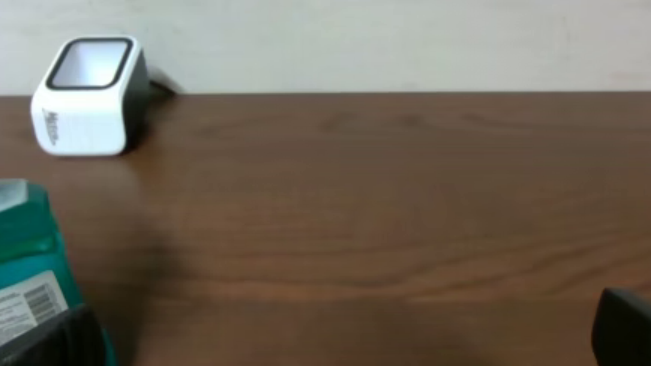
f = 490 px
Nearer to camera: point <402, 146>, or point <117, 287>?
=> point <117, 287>
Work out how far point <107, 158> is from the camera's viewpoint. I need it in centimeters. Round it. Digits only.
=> 48
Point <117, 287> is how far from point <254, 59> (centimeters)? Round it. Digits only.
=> 33
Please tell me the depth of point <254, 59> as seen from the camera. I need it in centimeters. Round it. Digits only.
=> 58
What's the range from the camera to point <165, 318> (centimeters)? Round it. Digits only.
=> 31
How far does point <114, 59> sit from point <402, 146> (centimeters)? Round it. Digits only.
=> 30
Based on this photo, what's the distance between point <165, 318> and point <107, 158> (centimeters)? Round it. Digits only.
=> 23
